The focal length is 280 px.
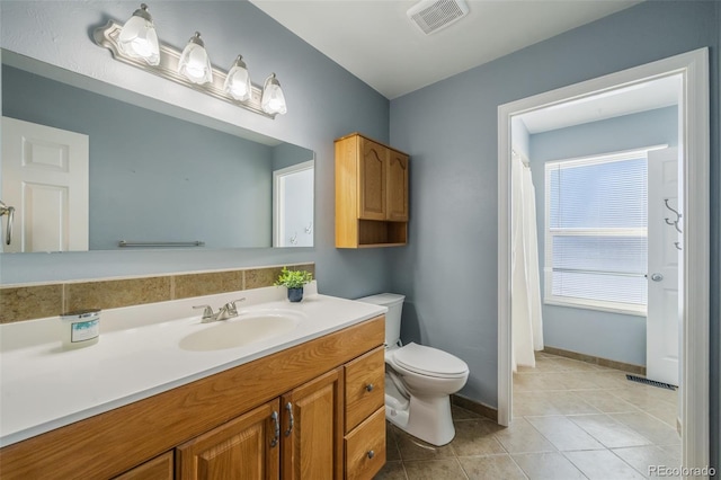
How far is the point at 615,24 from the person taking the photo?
1.51m

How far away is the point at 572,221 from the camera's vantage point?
2916mm

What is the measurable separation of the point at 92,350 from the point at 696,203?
8.16ft

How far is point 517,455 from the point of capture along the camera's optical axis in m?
1.59

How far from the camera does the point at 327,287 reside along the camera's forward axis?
6.11ft

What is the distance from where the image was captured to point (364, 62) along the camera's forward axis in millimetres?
1947

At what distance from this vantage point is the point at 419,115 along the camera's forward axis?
2.27 metres

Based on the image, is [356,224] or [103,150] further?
[356,224]

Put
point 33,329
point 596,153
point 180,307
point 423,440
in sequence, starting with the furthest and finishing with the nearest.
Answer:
point 596,153 > point 423,440 > point 180,307 > point 33,329

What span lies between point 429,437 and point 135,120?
2.21 m

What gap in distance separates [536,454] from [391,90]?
2689 mm

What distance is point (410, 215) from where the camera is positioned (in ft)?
7.64

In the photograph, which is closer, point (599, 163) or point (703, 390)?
point (703, 390)

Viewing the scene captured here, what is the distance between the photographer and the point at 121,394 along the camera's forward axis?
605 mm

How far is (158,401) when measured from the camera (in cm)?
66

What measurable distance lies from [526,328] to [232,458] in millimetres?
2566

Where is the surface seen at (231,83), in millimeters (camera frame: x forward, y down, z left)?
(1311, -737, 609)

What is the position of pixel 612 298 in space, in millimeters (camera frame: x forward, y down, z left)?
(2695, 563, -2445)

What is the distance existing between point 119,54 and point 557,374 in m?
3.61

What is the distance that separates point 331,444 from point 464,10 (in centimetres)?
218

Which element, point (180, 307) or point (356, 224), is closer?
point (180, 307)

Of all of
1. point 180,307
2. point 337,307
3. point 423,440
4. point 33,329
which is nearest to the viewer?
point 33,329

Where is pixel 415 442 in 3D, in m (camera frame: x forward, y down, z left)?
(1.71, 1.25, -0.34)
